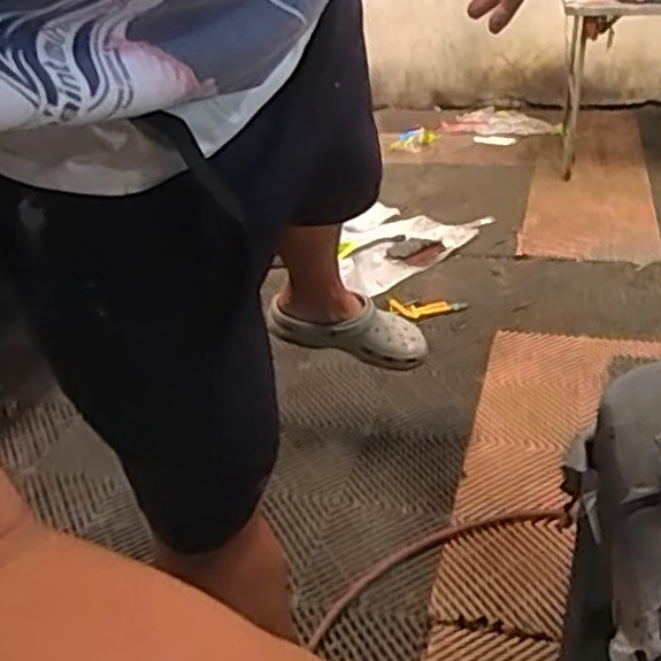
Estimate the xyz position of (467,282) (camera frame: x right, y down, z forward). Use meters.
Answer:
(0.360, -0.127, 2.036)

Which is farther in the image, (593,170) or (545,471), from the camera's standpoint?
(593,170)

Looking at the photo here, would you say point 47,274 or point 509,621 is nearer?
point 47,274

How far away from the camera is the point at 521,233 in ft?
7.337

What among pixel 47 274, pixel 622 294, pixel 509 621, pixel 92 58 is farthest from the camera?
pixel 622 294

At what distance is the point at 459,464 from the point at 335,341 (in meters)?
0.332

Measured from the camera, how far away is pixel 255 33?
41.0cm

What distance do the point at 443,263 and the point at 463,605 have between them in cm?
110.3

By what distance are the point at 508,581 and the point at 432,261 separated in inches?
42.50

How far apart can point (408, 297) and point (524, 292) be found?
11.65 inches

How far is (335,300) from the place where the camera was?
4.339 ft

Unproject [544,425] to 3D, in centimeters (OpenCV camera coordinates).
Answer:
(40.7, 17.8, 149.2)

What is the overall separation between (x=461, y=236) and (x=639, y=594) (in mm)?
1883

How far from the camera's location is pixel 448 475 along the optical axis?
1.435 meters

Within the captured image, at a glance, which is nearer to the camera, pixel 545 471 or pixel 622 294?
pixel 545 471

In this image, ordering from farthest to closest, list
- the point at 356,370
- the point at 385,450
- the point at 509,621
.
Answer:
the point at 356,370 > the point at 385,450 > the point at 509,621

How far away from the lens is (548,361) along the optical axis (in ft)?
5.480

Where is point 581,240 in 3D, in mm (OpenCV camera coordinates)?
(727, -257, 2205)

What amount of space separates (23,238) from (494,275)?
5.476 ft

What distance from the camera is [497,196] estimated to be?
2692mm

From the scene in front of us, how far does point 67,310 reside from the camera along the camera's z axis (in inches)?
21.85

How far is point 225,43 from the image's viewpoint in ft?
1.269

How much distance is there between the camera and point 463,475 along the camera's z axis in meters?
1.430
